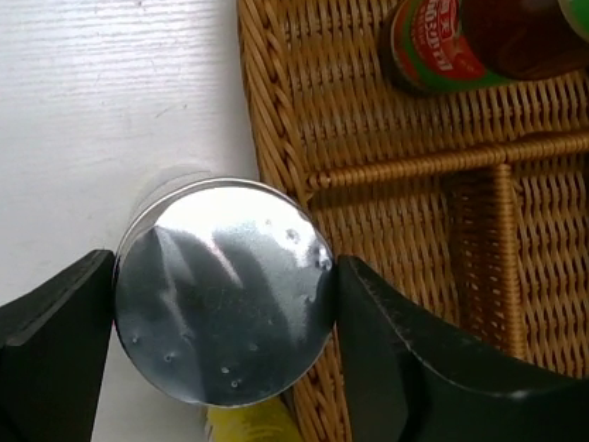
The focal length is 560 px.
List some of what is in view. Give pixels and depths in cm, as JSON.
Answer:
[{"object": "upright silver-lidded cylindrical bottle", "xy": [225, 285], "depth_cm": 13.5}]

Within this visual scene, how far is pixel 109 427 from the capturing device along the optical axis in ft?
0.93

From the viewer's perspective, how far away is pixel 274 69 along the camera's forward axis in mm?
224

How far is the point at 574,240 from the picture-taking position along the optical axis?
1.068ft

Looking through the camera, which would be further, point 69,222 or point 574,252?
point 574,252

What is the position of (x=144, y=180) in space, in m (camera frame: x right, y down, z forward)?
(-0.075, -0.021, 0.273)

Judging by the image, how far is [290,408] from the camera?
24.9 centimetres

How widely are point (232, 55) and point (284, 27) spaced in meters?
0.03

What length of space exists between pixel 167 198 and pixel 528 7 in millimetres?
128

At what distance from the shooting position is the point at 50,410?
97 mm

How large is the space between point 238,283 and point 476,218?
175mm

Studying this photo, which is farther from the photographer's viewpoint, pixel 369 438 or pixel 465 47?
pixel 465 47

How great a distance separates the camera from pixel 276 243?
0.453 ft

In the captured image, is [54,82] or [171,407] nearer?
[54,82]

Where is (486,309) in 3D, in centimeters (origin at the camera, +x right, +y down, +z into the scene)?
(9.3, 4.3, 28.1)

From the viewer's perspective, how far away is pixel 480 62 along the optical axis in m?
0.21

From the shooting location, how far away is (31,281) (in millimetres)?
265
